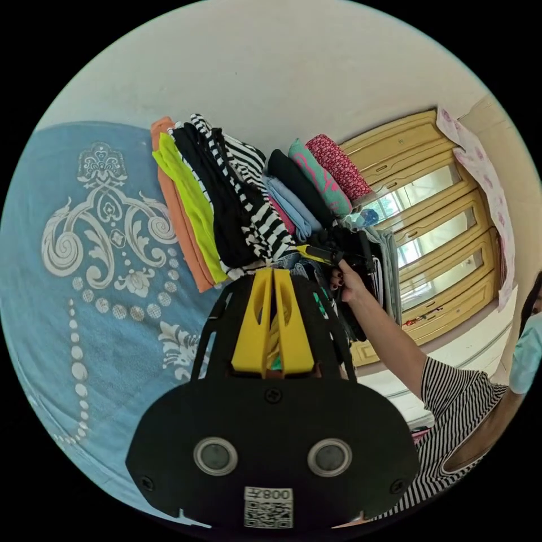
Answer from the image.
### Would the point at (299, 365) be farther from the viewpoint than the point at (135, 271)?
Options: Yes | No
No

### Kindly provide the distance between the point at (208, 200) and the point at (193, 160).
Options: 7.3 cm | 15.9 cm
7.3 cm

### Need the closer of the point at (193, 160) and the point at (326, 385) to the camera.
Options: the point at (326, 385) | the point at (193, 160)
the point at (326, 385)

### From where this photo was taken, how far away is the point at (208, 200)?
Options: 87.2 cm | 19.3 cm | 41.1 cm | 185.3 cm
19.3 cm

